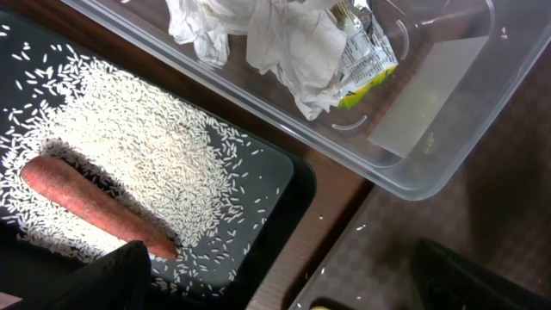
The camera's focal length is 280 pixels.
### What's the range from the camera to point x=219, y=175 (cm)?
23.5

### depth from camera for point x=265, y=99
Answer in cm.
22.4

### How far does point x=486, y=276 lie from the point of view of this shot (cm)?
6.6

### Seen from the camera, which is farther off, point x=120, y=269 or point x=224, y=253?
point x=224, y=253

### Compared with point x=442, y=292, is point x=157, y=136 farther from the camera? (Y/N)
Y

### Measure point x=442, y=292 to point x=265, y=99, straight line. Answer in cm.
17.7

